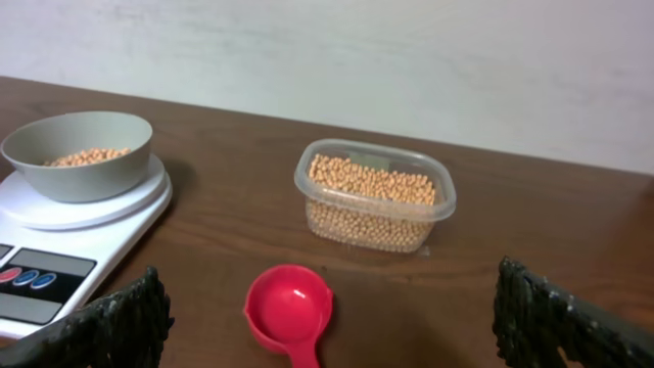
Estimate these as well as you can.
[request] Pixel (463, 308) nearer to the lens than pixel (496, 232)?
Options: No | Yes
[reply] Yes
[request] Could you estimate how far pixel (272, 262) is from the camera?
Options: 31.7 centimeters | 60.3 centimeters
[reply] 31.7 centimeters
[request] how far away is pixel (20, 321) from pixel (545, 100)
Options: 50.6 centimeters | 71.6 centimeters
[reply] 71.6 centimeters
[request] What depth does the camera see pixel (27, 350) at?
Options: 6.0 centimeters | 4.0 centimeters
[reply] 6.0 centimeters
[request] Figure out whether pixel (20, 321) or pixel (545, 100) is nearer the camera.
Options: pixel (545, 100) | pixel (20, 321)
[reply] pixel (20, 321)
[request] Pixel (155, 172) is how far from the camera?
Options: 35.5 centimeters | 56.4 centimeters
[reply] 35.5 centimeters
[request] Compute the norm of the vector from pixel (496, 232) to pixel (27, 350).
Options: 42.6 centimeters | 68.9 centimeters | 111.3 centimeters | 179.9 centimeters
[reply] 42.6 centimeters
